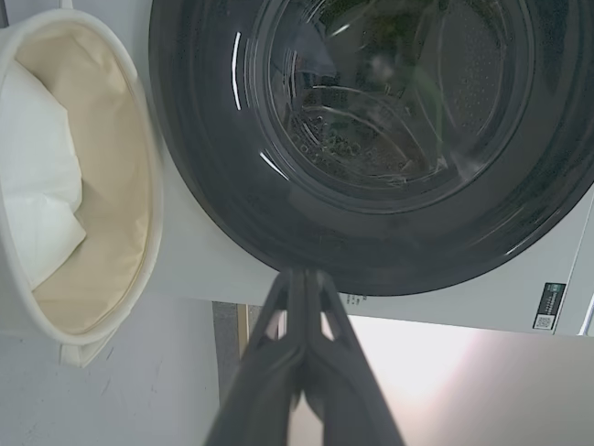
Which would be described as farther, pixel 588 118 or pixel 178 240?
pixel 178 240

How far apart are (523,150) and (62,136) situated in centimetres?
48.8

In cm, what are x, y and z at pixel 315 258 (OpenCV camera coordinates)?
(2.2, 4.3, 54.2)

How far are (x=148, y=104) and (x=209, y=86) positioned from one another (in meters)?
0.070

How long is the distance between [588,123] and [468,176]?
0.412 ft

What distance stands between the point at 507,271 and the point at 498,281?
16mm

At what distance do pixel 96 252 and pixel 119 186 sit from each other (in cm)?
8.4

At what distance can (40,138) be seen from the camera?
46.7 centimetres

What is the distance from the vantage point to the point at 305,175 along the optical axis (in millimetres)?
541

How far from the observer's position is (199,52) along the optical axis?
48.5 centimetres

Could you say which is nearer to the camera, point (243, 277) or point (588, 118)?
point (588, 118)

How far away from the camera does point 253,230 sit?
0.547m

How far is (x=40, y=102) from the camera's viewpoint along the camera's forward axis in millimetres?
459

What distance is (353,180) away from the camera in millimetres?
542

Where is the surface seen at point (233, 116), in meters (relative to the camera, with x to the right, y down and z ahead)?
(-0.071, -0.120, 0.516)

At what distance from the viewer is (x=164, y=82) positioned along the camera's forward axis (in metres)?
0.483

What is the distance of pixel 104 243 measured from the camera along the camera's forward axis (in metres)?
0.552

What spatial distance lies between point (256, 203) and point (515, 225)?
11.42 inches

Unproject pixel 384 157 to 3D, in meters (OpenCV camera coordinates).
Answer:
(0.102, -0.076, 0.525)

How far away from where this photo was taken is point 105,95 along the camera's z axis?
0.473 meters
